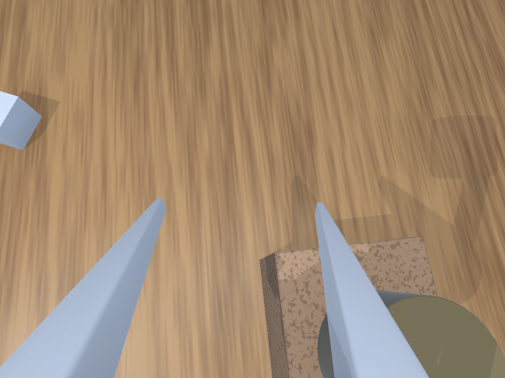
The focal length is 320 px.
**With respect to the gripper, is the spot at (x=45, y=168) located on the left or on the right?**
left

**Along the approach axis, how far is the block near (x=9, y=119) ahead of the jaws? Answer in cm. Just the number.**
12.1

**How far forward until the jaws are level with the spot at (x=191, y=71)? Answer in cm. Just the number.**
20.7

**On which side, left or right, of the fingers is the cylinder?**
right

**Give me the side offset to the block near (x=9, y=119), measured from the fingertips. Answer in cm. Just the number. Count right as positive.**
-18.7

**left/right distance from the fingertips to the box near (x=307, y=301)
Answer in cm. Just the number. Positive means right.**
3.2

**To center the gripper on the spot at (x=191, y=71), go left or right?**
left

